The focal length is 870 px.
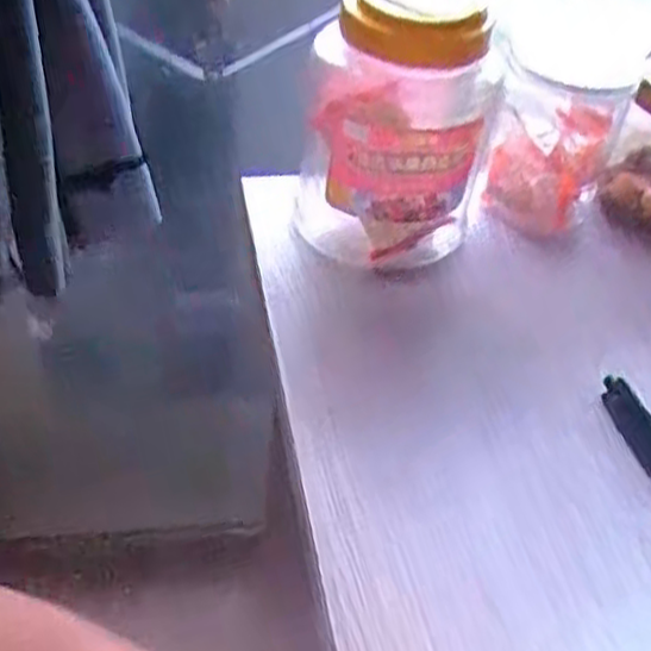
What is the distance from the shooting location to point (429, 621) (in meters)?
0.40

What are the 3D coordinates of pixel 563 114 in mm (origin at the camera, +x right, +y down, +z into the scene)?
(165, -146, 606)

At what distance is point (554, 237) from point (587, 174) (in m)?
0.05

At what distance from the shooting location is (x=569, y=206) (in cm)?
60.6

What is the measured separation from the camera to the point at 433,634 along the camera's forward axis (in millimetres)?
396

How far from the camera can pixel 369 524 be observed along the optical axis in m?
0.43

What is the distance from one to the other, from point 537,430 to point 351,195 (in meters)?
0.18

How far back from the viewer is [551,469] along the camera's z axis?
47.7 cm

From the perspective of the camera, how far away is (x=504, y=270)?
595 mm

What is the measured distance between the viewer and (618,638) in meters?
0.41

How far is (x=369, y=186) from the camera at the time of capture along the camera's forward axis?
521 millimetres

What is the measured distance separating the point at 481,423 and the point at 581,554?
0.325ft

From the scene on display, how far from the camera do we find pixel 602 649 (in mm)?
401

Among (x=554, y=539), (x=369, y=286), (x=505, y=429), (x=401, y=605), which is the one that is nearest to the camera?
(x=401, y=605)

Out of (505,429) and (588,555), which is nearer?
(588,555)

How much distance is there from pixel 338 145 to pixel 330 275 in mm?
92

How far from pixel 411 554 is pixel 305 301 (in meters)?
0.19

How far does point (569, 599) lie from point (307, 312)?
233 mm

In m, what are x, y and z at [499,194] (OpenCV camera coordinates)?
(0.119, -0.090, 0.600)

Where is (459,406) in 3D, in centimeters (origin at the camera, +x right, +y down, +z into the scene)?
(8.1, 4.9, 52.2)

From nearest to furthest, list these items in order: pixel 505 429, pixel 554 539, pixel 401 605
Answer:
1. pixel 401 605
2. pixel 554 539
3. pixel 505 429

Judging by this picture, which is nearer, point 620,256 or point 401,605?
point 401,605

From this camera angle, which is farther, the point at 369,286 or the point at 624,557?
the point at 369,286
